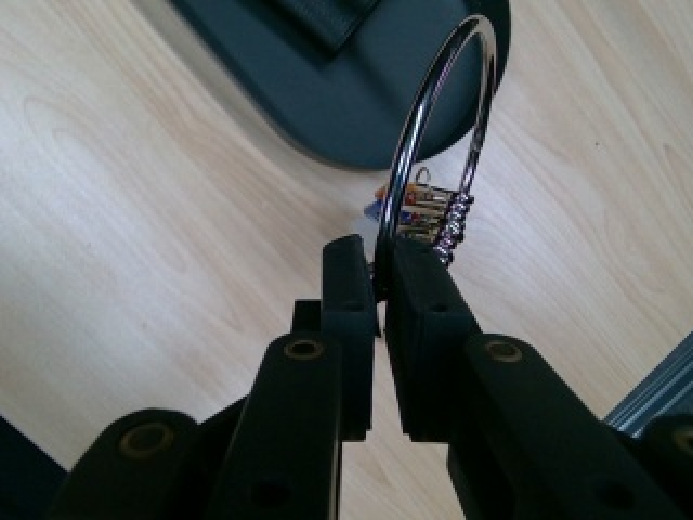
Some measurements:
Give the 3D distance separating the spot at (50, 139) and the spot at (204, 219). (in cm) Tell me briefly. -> The distance is about 9.3 cm.
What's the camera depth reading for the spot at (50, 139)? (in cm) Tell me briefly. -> Estimated at 25.7 cm.
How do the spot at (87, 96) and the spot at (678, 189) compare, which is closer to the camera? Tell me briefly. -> Going with the spot at (87, 96).
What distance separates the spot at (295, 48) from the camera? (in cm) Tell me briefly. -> That's 27.2 cm.
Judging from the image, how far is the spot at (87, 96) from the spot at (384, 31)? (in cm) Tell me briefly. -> It's about 17.4 cm.
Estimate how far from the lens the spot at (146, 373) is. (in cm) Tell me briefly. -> Roughly 28.1 cm.
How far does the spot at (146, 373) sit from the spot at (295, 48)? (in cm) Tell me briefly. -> They're about 21.2 cm apart.
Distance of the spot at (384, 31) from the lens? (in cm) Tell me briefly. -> Around 28.0 cm.
